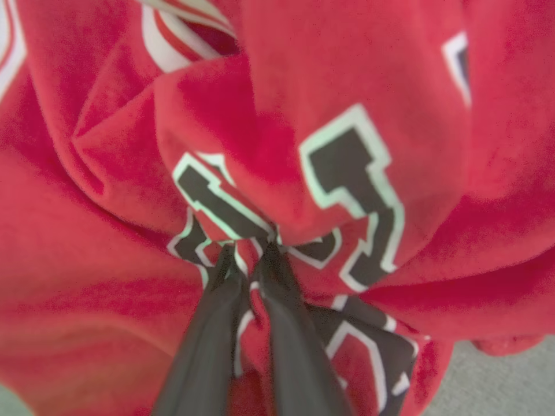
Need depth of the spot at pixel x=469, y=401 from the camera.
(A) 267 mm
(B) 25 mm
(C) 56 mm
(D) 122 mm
D
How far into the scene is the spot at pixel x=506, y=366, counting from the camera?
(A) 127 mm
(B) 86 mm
A
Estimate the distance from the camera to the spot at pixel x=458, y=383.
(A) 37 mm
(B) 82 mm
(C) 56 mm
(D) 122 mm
D
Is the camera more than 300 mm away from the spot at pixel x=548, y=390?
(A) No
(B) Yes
A
